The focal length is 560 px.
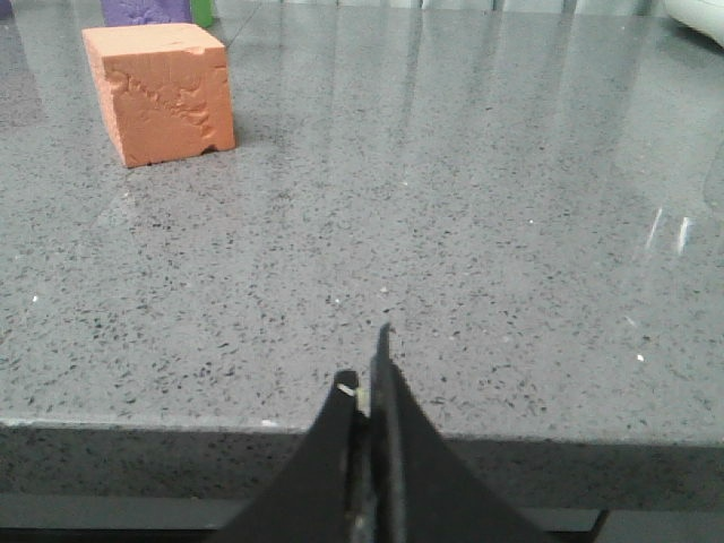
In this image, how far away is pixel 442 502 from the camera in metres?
0.069

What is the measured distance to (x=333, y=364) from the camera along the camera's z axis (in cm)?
19.2

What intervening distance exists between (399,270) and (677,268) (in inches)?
4.82

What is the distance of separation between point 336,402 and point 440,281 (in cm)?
14.2

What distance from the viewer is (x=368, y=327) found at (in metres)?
0.208

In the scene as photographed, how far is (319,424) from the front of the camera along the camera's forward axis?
90 millimetres

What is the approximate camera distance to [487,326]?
0.211m

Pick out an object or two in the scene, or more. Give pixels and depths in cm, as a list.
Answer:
- orange block [160, 89]: 29.3 cm

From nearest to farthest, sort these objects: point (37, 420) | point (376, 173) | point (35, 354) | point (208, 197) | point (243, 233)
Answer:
point (37, 420) → point (35, 354) → point (243, 233) → point (208, 197) → point (376, 173)

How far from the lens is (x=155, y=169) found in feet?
1.007

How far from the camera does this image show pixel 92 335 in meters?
0.200

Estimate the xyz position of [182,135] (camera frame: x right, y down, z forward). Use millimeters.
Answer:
(-98, -69, 312)

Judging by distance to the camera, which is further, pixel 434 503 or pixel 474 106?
pixel 474 106

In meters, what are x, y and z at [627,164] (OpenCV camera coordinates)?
(0.160, -0.056, 0.334)

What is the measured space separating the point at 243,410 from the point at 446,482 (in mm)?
114

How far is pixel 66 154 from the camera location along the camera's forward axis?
12.52 inches

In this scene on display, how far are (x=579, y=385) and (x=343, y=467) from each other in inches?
5.32

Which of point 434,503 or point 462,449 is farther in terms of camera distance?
point 462,449
